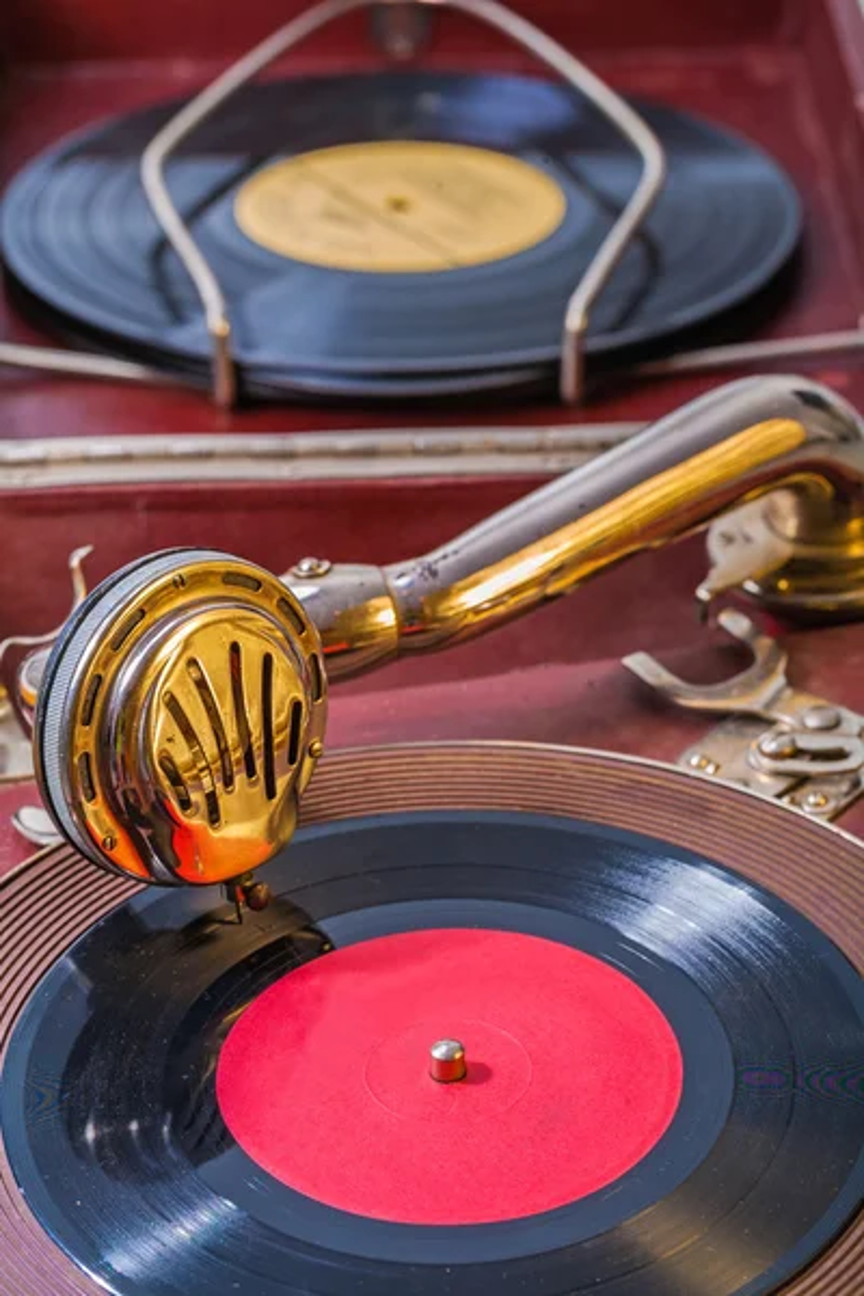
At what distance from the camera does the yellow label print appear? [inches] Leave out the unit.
43
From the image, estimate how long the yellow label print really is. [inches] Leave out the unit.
4
